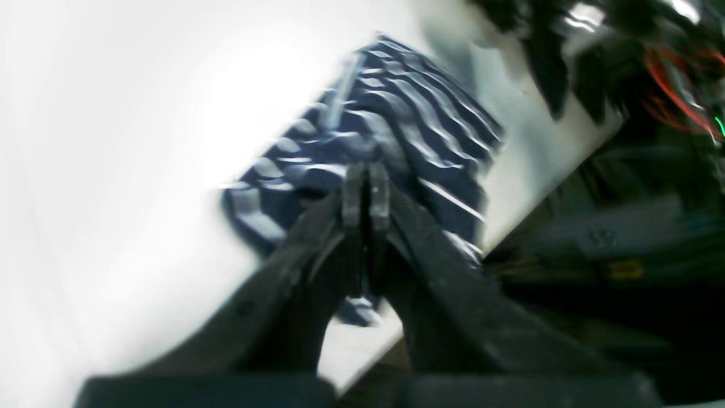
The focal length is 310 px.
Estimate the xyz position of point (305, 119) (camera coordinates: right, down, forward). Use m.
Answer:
(-0.056, -0.076, 0.269)

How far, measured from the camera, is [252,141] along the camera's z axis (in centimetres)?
24.3

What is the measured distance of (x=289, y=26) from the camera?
295mm

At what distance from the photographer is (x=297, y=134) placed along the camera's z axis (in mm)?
261

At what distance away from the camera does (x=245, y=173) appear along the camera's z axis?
0.762 feet

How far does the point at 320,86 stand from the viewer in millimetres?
288

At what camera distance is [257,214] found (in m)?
0.23

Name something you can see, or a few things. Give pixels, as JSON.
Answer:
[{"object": "blurred shirt", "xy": [397, 141]}]

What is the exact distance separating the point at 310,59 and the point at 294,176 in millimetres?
127

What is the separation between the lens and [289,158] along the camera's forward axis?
25.0 cm

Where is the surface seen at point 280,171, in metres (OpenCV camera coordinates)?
(-0.069, -0.028, 0.243)

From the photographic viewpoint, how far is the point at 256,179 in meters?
0.23
